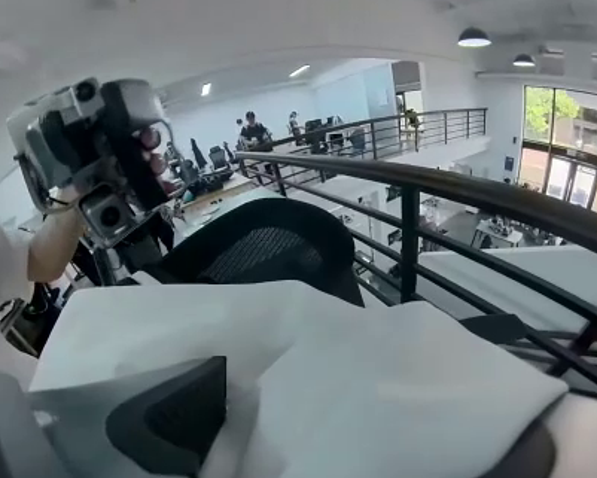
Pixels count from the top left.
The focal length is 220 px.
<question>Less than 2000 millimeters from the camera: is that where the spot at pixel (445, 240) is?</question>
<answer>yep</answer>
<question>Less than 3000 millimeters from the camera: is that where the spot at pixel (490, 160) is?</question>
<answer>nope</answer>
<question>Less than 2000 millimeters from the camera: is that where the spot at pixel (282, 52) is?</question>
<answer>nope</answer>
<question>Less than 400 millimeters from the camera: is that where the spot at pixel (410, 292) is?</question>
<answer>nope</answer>
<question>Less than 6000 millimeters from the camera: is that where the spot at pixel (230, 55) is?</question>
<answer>yep</answer>
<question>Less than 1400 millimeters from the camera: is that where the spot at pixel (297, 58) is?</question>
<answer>nope</answer>
